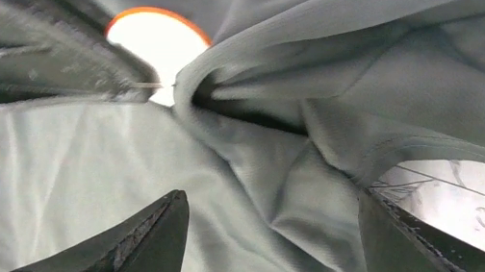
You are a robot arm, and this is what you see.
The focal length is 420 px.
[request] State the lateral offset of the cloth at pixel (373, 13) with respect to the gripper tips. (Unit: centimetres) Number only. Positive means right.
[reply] 3.4
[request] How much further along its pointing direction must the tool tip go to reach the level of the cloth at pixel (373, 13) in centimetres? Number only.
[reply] 4.1
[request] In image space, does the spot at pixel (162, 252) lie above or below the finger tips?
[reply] below
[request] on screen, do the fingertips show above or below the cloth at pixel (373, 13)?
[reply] below
